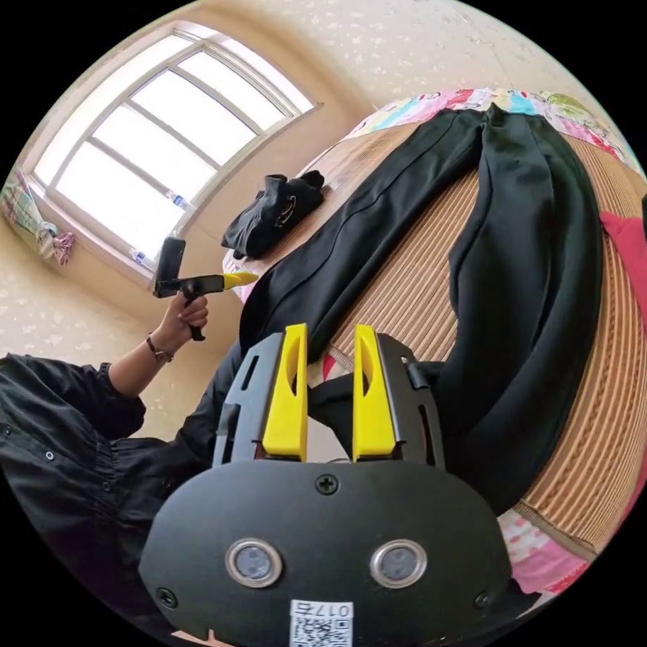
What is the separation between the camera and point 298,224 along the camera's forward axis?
1.561 ft

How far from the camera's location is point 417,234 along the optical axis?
0.223m

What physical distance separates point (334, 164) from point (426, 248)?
2.105ft

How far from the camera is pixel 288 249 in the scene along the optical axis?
43.4 cm

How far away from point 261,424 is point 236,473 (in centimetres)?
2.1

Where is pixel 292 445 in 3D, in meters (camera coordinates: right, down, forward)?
(-0.011, 0.040, 0.058)

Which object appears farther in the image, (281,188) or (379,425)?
(281,188)

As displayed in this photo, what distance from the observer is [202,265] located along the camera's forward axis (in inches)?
45.60

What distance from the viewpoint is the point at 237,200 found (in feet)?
3.581

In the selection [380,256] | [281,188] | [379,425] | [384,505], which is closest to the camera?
[384,505]

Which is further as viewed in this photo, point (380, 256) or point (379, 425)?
point (380, 256)

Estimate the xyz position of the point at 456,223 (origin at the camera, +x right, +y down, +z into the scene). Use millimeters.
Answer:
(163, -125, 195)

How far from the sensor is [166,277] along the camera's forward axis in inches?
12.11

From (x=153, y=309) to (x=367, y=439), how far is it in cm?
155.7

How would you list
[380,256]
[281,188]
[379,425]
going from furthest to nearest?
[281,188] → [380,256] → [379,425]

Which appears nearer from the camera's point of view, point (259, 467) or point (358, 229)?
point (259, 467)

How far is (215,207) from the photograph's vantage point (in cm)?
104.9

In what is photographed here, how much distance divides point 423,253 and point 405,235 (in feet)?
0.153

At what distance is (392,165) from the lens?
1.122 ft

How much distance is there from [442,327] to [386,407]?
0.396ft

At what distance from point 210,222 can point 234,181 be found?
315mm

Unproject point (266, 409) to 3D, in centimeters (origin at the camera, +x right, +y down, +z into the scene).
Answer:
(-2.2, 3.2, 6.9)

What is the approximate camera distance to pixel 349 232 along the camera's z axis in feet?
0.942
